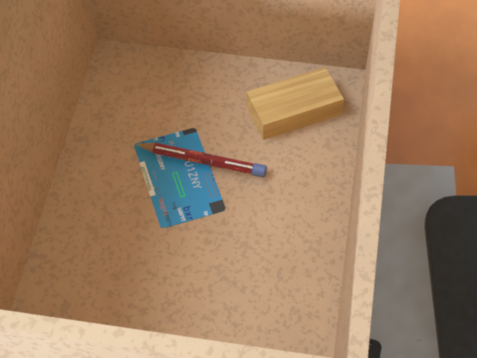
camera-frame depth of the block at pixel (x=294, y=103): 76.6 cm
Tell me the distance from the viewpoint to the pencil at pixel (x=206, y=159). 75.0 cm
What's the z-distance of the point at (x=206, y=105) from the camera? 79.2 cm
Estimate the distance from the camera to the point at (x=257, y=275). 70.3 cm
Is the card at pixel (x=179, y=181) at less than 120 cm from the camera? yes
